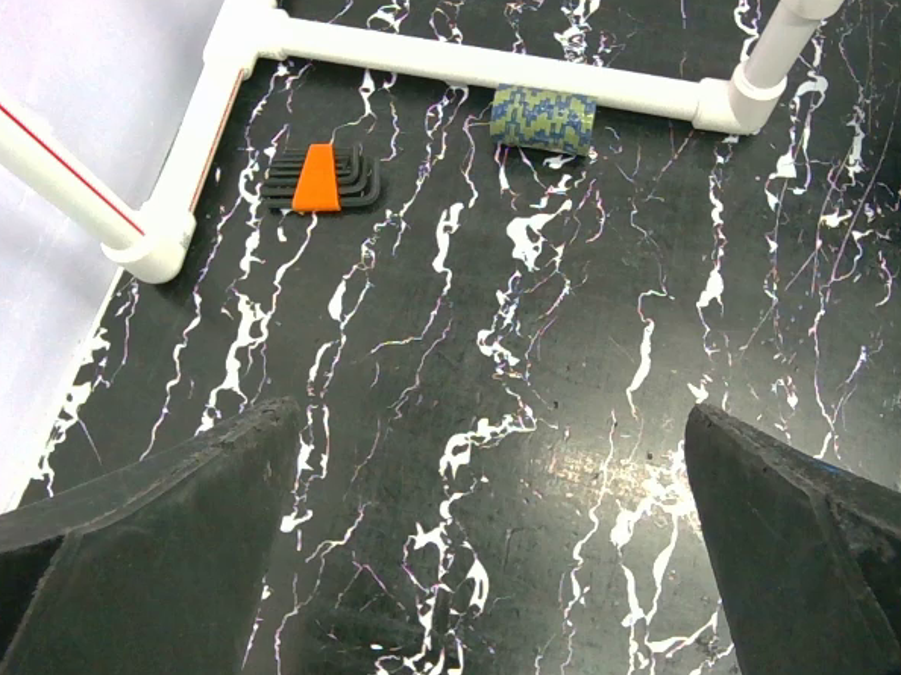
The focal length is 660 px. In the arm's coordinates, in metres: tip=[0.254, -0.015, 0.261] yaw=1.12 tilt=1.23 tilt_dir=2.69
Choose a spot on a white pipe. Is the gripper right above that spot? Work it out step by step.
White pipe: at (505, 72)
Where the gripper would land: (497, 515)
Offset right in the image ≈ 0.005 m
Offset up in the image ≈ 0.293 m
Image right, in the arm's axes = (cos(yaw), sin(yaw)) = (cos(1.12), sin(1.12)) = (0.436, 0.900)
Image up, in the arm's axes = (-sin(yaw), cos(yaw)) = (-0.900, 0.436)
Move = offset right · image right + offset up · image up = 0.005 · (0.436, 0.900) + 0.293 · (-0.900, 0.436) = (-0.262, 0.132) m
Target = tip + move = (0.254, -0.015) + (-0.262, 0.132) = (-0.008, 0.117) m
Distance to move = √((-0.262)² + 0.132²) = 0.293 m
Lined up (within 0.02 m)? 0.293 ≥ 0.02, so no
